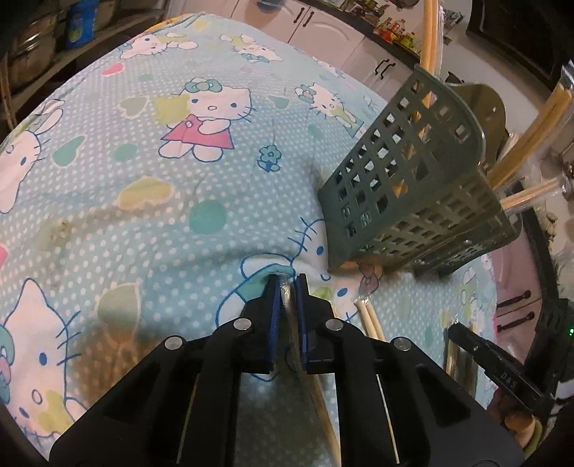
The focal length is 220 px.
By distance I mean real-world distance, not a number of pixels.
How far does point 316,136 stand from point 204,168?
0.121m

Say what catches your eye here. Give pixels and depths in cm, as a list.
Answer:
- cloth (179,201): 11.1 cm
- basket (405,187): 9.6 cm

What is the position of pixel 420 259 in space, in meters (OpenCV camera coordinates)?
(0.114, 0.026, 0.163)

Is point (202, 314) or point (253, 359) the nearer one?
point (253, 359)

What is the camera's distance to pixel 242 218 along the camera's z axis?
0.411 ft

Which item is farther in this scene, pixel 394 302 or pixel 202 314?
pixel 394 302

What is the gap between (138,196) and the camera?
10.1 centimetres

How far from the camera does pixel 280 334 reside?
0.106m

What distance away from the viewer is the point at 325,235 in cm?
15.0

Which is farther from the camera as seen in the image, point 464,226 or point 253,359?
point 464,226

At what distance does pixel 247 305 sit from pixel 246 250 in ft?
0.113

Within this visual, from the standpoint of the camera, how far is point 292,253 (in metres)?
0.130

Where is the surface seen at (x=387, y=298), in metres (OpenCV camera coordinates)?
(0.076, 0.052, 0.150)

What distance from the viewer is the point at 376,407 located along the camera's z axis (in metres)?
0.041

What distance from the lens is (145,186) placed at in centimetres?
10.5

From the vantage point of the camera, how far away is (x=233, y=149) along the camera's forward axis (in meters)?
0.146

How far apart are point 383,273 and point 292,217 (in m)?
0.085

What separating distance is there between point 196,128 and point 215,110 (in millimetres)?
30
